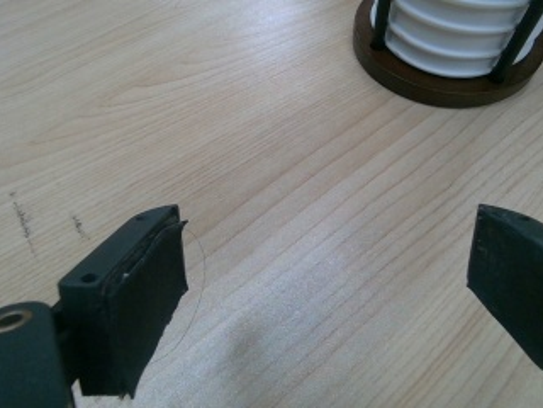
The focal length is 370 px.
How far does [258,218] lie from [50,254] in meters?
0.094

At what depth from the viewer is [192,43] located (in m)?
0.231

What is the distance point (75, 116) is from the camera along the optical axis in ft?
0.680

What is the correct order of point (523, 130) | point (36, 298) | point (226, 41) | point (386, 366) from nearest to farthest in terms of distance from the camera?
point (386, 366)
point (36, 298)
point (523, 130)
point (226, 41)

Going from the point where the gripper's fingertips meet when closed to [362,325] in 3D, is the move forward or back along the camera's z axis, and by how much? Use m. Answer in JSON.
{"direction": "forward", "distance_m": 0.029}

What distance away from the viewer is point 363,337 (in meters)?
0.139

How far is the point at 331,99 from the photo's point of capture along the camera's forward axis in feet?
0.657

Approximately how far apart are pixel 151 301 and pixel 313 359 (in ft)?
0.260

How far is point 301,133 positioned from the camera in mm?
190

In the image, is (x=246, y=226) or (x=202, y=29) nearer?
(x=246, y=226)

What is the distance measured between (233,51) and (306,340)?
17.1cm

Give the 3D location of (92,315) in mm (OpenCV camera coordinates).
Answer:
(-31, 19, 65)

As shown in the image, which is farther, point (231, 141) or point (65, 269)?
point (231, 141)

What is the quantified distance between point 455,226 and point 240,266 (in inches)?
3.77

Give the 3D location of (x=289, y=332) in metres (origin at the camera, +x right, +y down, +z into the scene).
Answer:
(0.007, 0.050, 0.143)

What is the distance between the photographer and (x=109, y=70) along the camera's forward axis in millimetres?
224

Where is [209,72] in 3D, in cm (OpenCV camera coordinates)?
(-3.6, -7.7, 21.7)

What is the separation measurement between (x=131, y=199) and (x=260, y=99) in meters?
0.086

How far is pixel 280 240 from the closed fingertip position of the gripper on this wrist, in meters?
0.051

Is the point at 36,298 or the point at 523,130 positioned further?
the point at 523,130

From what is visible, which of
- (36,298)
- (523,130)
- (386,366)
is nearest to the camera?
(386,366)

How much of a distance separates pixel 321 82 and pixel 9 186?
170mm

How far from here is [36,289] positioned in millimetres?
159

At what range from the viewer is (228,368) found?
0.138 meters

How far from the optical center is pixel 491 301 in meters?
0.085

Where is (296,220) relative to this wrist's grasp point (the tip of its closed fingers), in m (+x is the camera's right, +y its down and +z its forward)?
(-0.004, 0.000, 0.053)

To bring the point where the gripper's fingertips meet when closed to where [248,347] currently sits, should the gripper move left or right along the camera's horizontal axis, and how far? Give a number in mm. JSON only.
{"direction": "left", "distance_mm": 24}
